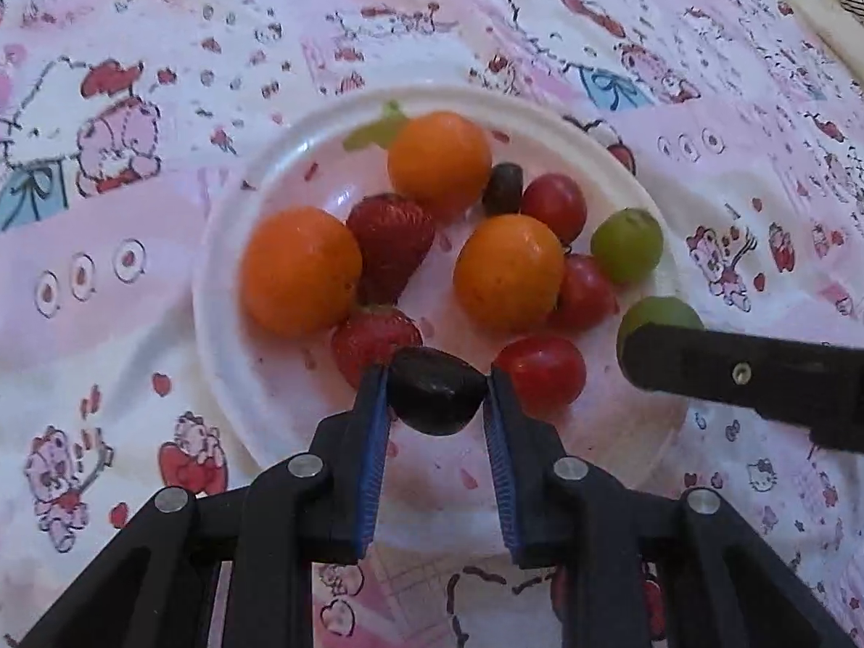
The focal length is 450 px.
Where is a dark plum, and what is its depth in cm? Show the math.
Location: (435, 390)
Endpoints: (388, 369), (475, 413)
Apparent size = √((475 − 388)² + (413 − 369)²) = 97 px
True size ≈ 2.5 cm
Distance = focal length × true size ÷ apparent size = 450 × 2.5 ÷ 97 = 11.6 cm
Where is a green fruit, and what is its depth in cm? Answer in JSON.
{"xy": [626, 243], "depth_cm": 17.1}
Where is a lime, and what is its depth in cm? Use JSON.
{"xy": [661, 312], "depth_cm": 12.9}
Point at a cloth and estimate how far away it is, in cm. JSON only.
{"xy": [68, 384], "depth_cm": 12.3}
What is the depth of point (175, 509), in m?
0.061
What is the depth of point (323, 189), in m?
0.184
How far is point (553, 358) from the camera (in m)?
0.153
